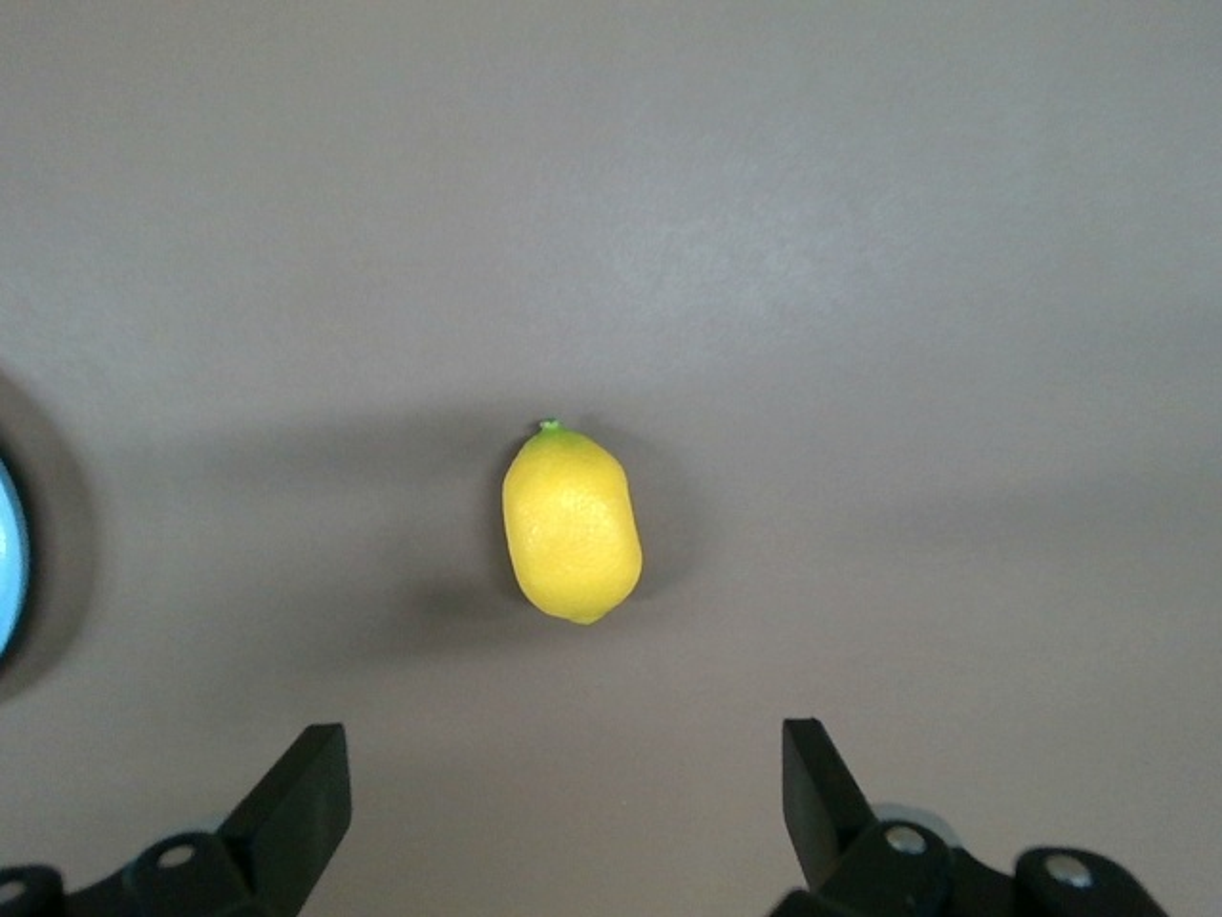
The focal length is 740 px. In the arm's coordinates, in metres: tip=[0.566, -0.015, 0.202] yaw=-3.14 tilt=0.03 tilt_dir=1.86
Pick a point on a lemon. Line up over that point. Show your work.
Lemon: at (569, 524)
Spot straight below the gripper: (582, 552)
Gap right in the image ≈ -0.005 m
Gap up in the image ≈ 0.012 m
Image right, in the arm's axes = (cos(yaw), sin(yaw)) = (cos(-3.14), sin(-3.14)) = (-1.000, -0.002)
Image up, in the arm's axes = (-sin(yaw), cos(yaw)) = (0.002, -1.000)
Move = gap right · image right + gap up · image up = -0.005 · (-1.000, -0.002) + 0.012 · (0.002, -1.000) = (0.005, -0.012) m
Target = tip + move = (0.566, -0.015) + (0.005, -0.012) = (0.571, -0.027) m
Distance to move = √(0.005² + (-0.012)²) = 0.013 m
Lined up already (within 0.02 m)? 0.013 < 0.02, so yes
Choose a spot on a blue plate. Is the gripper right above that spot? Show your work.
Blue plate: at (14, 539)
Spot straight below the gripper: (582, 552)
Gap right in the image ≈ -0.269 m
Gap up in the image ≈ -0.001 m
Image right, in the arm's axes = (cos(yaw), sin(yaw)) = (cos(-3.14), sin(-3.14)) = (-1.000, -0.002)
Image up, in the arm's axes = (-sin(yaw), cos(yaw)) = (0.002, -1.000)
Move = gap right · image right + gap up · image up = -0.269 · (-1.000, -0.002) + (-0.001) · (0.002, -1.000) = (0.269, 0.002) m
Target = tip + move = (0.566, -0.015) + (0.269, 0.002) = (0.835, -0.013) m
Distance to move = √(0.269² + 0.002²) = 0.269 m
Lined up (within 0.02 m)? 0.269 ≥ 0.02, so no
